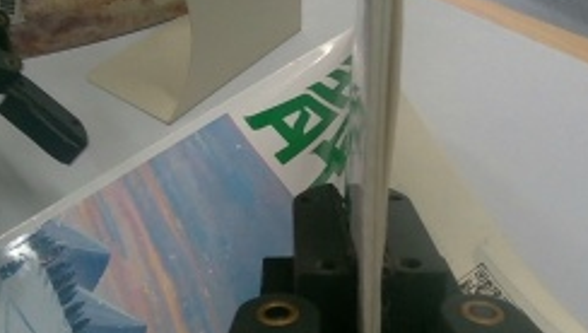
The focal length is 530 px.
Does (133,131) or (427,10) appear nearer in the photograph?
(133,131)

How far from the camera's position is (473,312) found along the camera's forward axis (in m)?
0.07

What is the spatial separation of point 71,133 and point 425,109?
20.7 cm

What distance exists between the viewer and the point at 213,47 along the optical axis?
322 millimetres

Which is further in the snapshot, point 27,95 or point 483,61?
point 483,61

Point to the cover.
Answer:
[377,126]

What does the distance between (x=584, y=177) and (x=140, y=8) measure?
0.32 meters

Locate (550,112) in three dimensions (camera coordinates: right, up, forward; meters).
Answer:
(0.163, 0.034, 0.332)

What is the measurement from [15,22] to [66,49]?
1.37 inches

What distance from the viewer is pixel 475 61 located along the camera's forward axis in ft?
1.22

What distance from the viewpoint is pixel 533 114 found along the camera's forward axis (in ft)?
1.08

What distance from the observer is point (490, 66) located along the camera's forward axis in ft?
1.21

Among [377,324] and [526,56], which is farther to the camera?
[526,56]

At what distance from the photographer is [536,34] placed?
428mm

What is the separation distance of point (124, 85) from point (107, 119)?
0.108 ft

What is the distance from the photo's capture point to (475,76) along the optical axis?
1.175ft

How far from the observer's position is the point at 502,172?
0.29m

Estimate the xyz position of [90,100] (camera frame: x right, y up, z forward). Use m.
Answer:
(-0.130, 0.042, 0.339)
